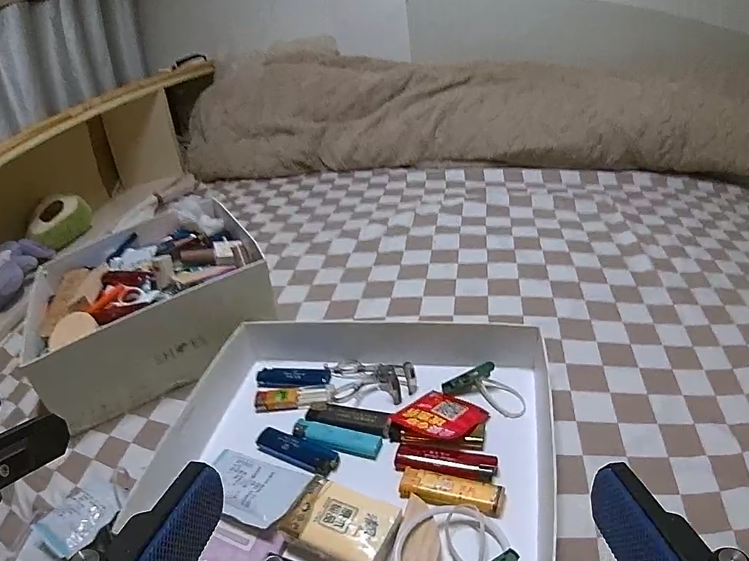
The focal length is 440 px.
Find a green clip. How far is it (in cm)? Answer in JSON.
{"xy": [466, 382], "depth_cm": 39.3}
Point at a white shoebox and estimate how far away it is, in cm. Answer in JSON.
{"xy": [163, 347], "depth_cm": 41.8}
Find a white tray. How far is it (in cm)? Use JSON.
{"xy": [218, 417], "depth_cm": 40.4}
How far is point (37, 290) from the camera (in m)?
0.43
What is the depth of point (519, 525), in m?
0.29
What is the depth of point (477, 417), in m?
0.36
